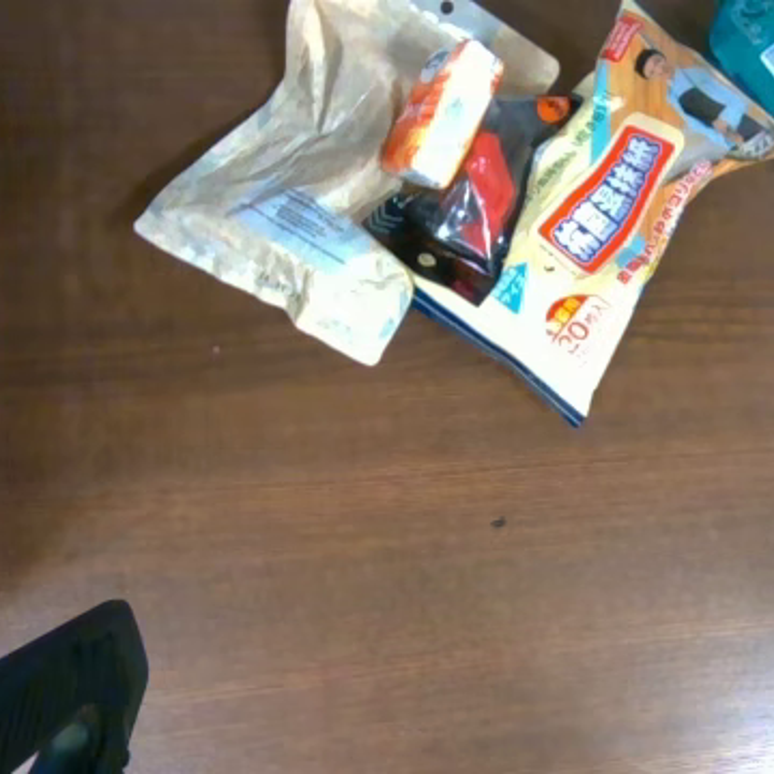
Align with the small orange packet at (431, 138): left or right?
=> Left.
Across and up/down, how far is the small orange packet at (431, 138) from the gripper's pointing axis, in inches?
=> Left by 1.2in / up by 1.1in.
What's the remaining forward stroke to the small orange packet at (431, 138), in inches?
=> Around 12.2in.
